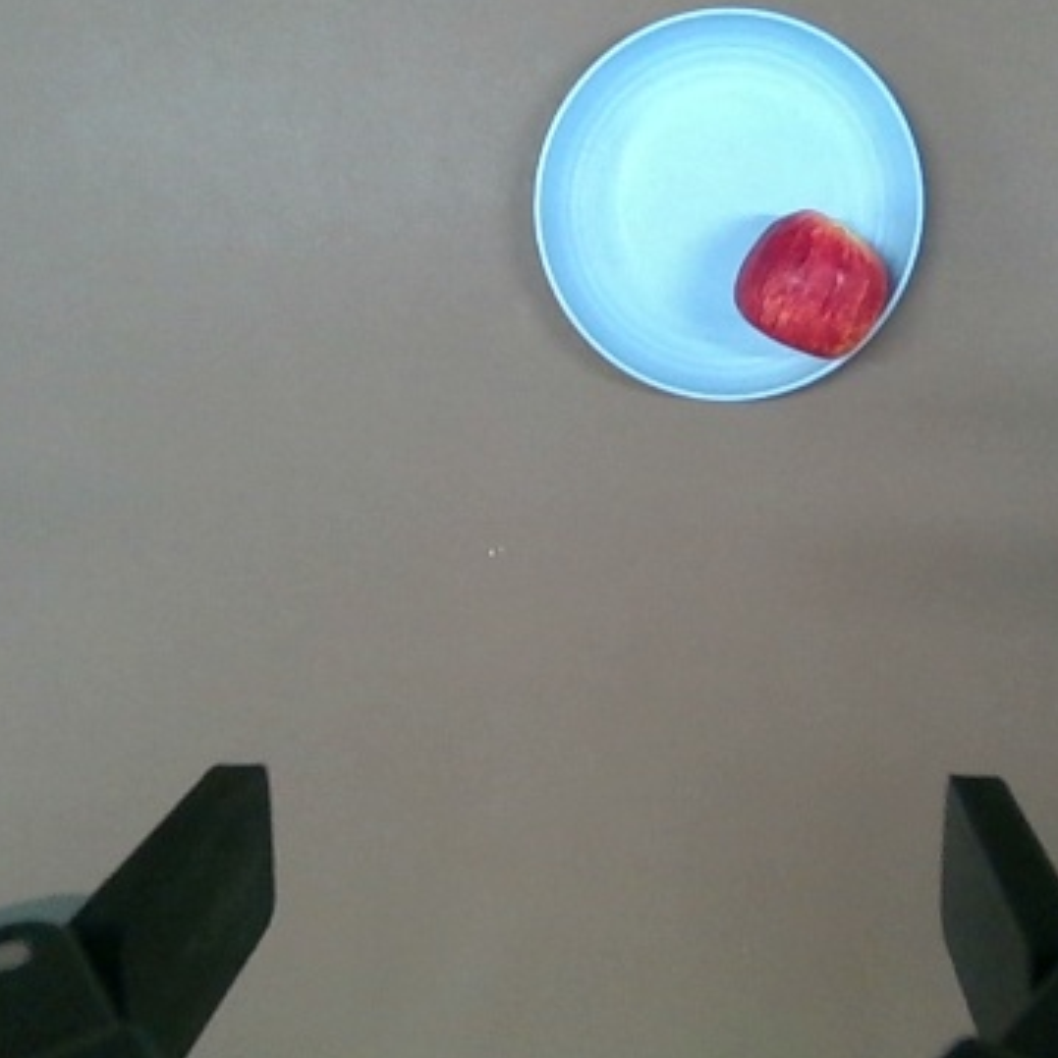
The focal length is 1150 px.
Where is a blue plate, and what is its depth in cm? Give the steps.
Location: (667, 195)
Opposite edges: (592, 341), (867, 66)
Size in pixels = sqrt((867 - 592)^2 + (341 - 66)^2) = 389 px
Physical size ≈ 19.9 cm
Distance from the camera = focal length * physical size / size in pixels = 1150 * 19.9 / 389 = 58.8 cm
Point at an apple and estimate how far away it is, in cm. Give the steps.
Location: (814, 278)
Opposite edges: (752, 246), (877, 329)
Size in pixels = sqrt((877 - 752)^2 + (329 - 246)^2) = 150 px
Physical size ≈ 7.6 cm
Distance from the camera = focal length * physical size / size in pixels = 1150 * 7.6 / 150 = 58.3 cm
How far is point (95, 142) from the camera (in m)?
0.613
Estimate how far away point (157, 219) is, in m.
0.618
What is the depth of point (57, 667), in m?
0.656
